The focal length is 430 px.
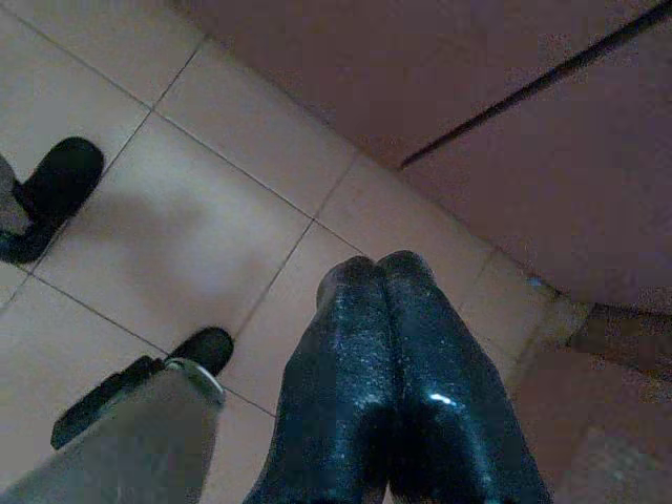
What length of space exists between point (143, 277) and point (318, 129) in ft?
1.139

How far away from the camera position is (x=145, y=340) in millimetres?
627

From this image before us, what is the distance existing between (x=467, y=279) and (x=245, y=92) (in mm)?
475

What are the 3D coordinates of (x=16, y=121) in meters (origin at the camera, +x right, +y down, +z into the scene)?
(-0.444, -0.173, 0.588)

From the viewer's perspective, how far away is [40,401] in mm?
593

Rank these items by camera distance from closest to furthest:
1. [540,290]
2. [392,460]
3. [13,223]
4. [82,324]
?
[392,460]
[13,223]
[82,324]
[540,290]

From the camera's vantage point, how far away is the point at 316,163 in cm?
67.0

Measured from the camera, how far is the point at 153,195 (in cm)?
62.7

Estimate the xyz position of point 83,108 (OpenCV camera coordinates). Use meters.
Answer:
(-0.361, -0.196, 0.603)

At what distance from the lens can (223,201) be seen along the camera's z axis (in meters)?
0.647

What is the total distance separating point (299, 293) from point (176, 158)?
27.6cm

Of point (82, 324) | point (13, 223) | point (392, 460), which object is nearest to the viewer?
point (392, 460)

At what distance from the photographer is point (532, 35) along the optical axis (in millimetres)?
280

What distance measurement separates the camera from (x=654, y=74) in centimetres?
25.3

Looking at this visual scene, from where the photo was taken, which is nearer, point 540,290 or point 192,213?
point 192,213

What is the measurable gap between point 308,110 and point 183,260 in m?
0.299

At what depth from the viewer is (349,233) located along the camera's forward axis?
68.6 cm

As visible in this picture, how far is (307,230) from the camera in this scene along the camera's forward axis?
0.673m

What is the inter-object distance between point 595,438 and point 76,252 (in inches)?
27.99

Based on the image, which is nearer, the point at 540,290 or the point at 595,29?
the point at 595,29

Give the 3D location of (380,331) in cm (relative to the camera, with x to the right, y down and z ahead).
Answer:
(0.7, 1.3, 6.4)

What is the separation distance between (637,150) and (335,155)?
431mm
